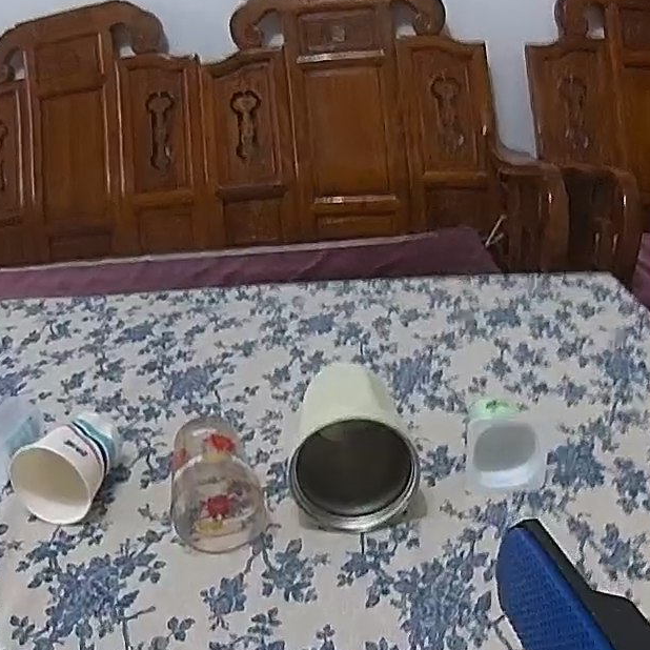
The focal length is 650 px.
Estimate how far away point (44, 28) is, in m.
1.538
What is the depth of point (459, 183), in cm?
140.6
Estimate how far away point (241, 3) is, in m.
1.431
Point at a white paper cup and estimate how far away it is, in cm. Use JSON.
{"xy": [60, 472], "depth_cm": 47.1}
